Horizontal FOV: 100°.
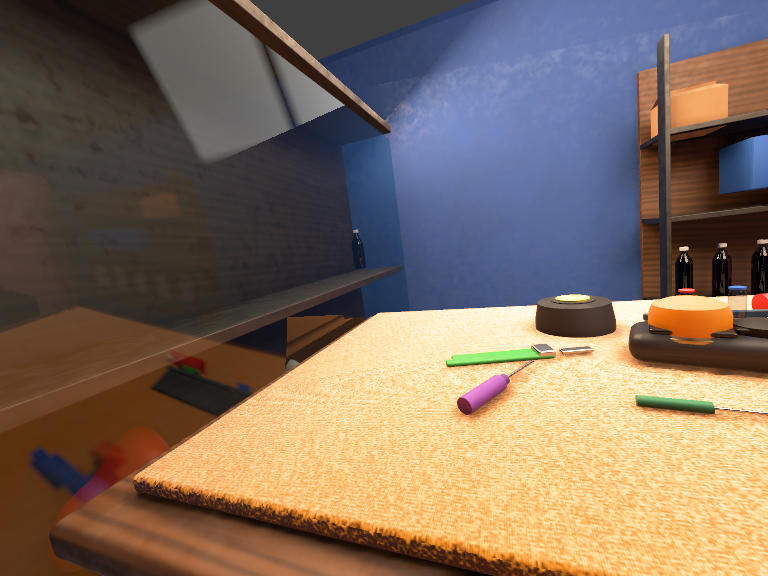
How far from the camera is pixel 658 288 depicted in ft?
6.08

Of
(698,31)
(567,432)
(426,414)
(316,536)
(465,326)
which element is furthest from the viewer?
(698,31)

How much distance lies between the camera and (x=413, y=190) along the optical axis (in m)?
2.27

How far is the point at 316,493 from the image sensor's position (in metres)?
0.38

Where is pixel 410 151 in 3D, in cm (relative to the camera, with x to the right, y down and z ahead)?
(18.2, -93.8, 223.1)

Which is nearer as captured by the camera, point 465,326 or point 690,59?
point 465,326

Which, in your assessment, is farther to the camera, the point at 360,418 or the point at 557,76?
the point at 557,76

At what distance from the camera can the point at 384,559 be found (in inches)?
12.47

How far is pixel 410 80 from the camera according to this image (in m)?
2.15

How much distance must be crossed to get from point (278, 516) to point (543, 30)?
2.51m

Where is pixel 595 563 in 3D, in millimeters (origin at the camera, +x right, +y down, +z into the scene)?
(170, 222, 261)

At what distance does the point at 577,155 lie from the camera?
1904mm

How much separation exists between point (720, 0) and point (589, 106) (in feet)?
2.18

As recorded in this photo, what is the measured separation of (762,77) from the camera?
156.8 centimetres

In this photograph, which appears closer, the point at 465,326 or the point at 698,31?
the point at 465,326

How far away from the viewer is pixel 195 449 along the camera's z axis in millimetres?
501

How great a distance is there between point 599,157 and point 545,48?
700 mm

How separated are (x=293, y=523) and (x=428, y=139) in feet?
7.37

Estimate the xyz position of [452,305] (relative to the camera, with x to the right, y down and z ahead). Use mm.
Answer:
(488, 125, 2312)

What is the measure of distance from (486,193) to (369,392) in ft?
6.02

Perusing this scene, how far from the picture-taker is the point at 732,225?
1697mm

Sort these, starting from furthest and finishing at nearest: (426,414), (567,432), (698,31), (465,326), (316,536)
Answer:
(698,31) → (465,326) → (426,414) → (567,432) → (316,536)

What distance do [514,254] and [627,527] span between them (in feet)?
6.49
